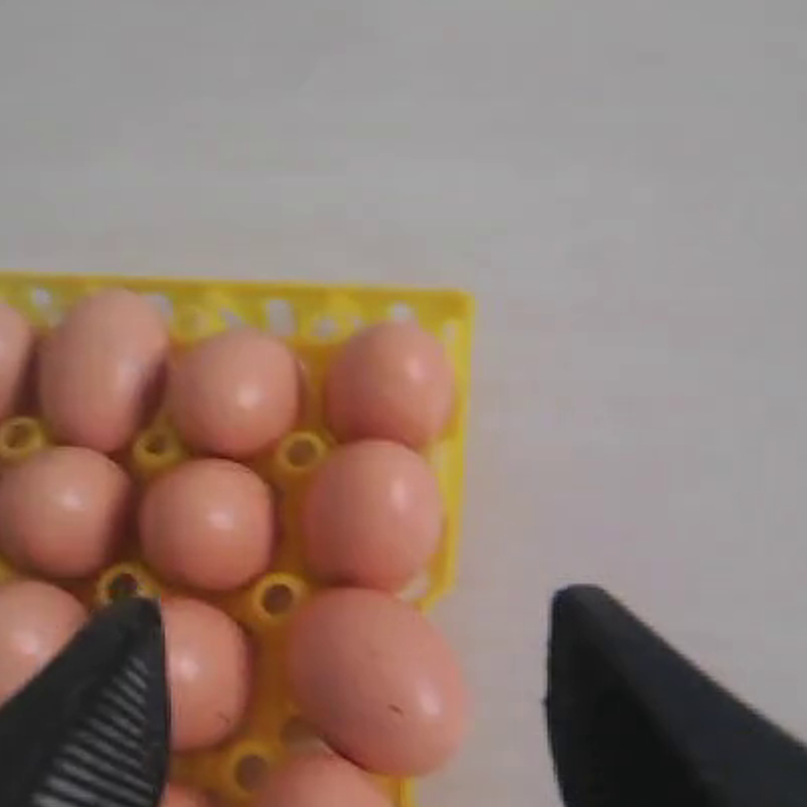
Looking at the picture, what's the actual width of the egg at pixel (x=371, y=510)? 4.2 cm, roughly.
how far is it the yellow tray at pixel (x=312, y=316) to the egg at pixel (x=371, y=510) That's roughly 9.2 cm.
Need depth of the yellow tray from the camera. That's 35.1 cm.
